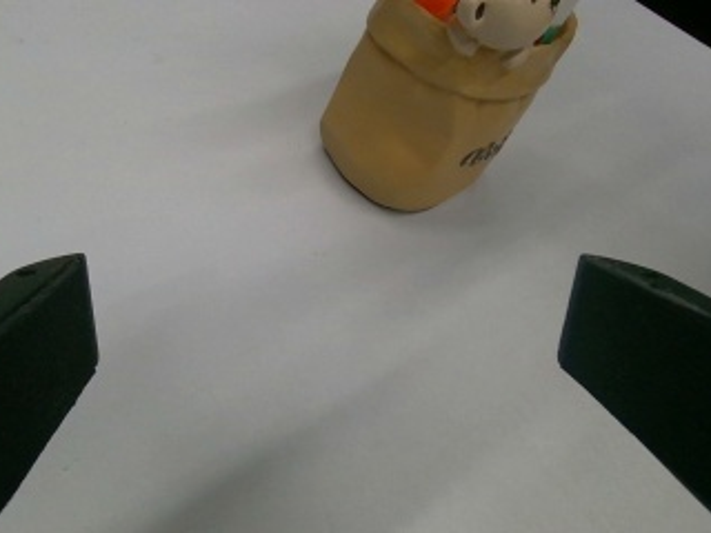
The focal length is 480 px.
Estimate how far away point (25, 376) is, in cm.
7.1
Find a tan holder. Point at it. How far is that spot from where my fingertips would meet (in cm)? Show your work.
Where the fingertips would meet: at (336, 298), depth ≈ 11.4 cm
Tan holder: at (427, 105), depth ≈ 17.2 cm
Forward = object depth − fingertip depth = 17.2 − 11.4 = 5.8 cm
Right of the fingertips ≈ 3.8 cm
Down from the fingertips ≈ -6.5 cm
Straight-line distance = √(forward² + right² + down²) = √(5.8² + 3.8² + (-6.5)²) = 9.5 cm
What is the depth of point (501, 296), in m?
0.198
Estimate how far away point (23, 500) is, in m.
0.127
